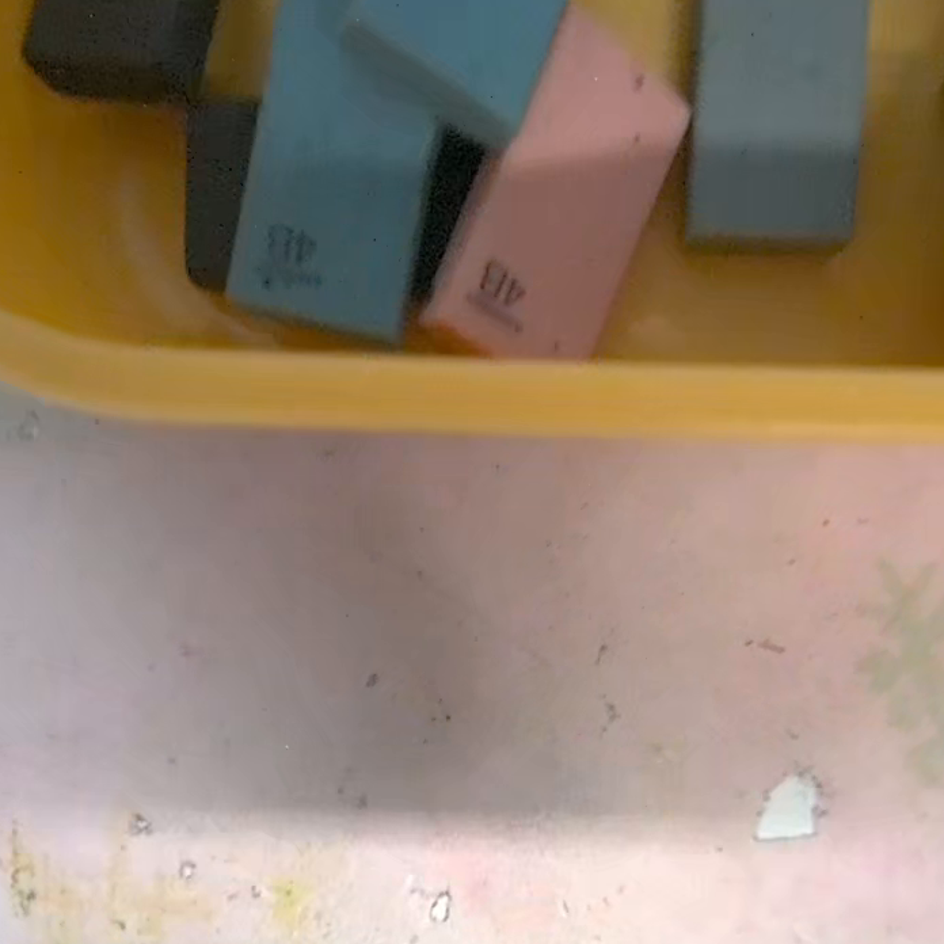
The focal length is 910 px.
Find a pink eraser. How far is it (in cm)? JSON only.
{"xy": [560, 201], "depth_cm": 12.7}
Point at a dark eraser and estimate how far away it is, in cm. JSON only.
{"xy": [126, 3], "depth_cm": 12.8}
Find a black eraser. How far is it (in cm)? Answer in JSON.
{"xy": [227, 115], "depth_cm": 13.2}
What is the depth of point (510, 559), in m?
0.148
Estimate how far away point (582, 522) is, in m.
0.147
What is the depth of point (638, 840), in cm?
14.9
